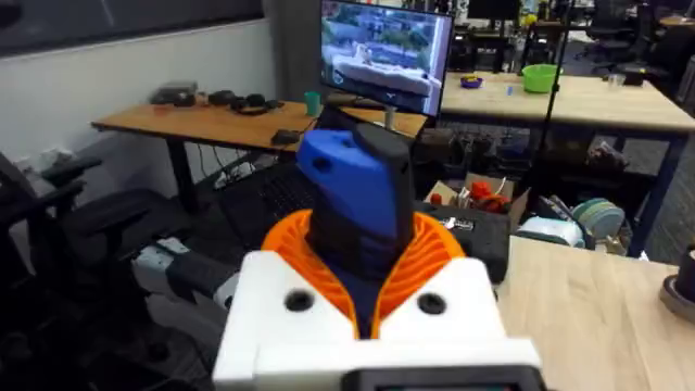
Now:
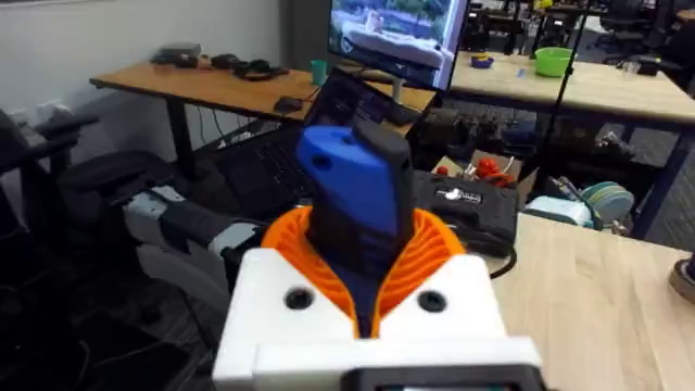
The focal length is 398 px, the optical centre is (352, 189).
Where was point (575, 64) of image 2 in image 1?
[561, 80]
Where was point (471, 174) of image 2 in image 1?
[466, 197]
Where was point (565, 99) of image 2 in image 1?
[554, 115]
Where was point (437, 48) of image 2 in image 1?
[424, 77]
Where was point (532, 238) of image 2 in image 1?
[525, 261]
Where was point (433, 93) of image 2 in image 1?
[425, 119]
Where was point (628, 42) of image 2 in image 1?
[614, 51]
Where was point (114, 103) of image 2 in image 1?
[116, 145]
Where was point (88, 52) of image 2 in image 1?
[89, 97]
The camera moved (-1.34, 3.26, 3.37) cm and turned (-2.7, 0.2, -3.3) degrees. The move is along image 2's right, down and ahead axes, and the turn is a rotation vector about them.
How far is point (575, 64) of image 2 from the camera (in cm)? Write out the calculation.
In image 1: (561, 80)
Lens distortion: small
Without the rotation = (561, 80) rotated by (2.7, -0.2, 3.3) degrees = (569, 72)
Disparity in y = 72 - 64 = 8 px, too small to triangulate
Estimated depth: about 238.2 cm
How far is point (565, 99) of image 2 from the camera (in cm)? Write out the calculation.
In image 1: (554, 115)
Lens distortion: small
Without the rotation = (554, 115) rotated by (2.7, -0.2, 3.3) degrees = (559, 107)
Disparity in y = 107 - 99 = 8 px, too small to triangulate
Estimated depth: about 181.7 cm
